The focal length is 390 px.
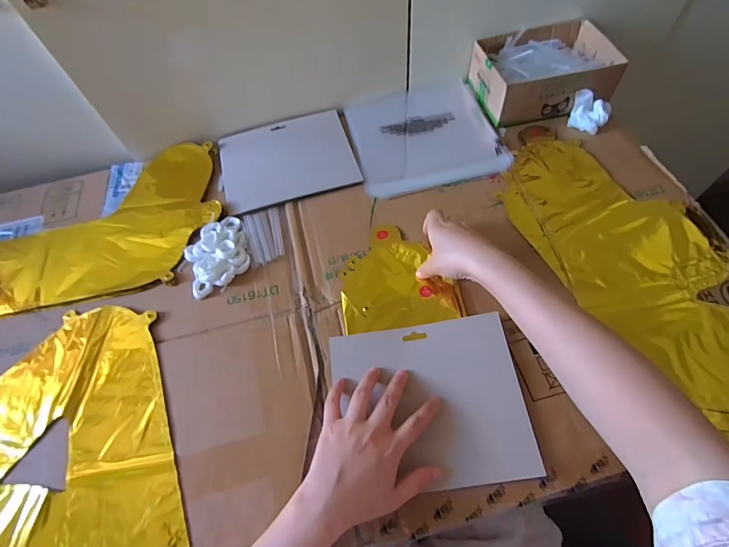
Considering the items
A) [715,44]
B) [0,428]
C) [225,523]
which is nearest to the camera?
[225,523]

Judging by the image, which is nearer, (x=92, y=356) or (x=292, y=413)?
(x=292, y=413)

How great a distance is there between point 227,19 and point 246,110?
0.12 metres

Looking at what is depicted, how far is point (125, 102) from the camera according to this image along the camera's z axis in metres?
0.55

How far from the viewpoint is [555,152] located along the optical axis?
56.2cm

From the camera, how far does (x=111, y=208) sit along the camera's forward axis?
58.0 centimetres

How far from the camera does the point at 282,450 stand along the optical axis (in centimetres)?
39.6

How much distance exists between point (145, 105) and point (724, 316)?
30.73 inches

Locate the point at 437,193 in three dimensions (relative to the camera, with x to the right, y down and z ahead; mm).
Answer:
(101, -111, 541)

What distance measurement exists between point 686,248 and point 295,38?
62.6cm

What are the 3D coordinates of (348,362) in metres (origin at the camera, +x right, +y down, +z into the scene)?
(-0.018, 0.099, 0.434)

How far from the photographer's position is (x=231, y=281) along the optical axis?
0.49 meters

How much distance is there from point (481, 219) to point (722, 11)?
1057mm

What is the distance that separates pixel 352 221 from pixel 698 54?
3.600 feet

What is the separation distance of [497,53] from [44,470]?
2.615 feet

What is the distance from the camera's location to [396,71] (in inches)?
25.89

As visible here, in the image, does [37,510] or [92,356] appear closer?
[37,510]

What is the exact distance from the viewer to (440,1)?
0.60 meters

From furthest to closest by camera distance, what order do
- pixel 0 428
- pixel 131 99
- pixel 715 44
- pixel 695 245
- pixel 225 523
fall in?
pixel 715 44 → pixel 131 99 → pixel 695 245 → pixel 0 428 → pixel 225 523

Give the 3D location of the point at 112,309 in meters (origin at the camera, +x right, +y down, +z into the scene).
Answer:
(-0.309, 0.044, 0.479)

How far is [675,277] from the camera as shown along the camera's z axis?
18.13 inches

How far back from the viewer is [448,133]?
0.60 m

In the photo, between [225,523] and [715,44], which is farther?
[715,44]
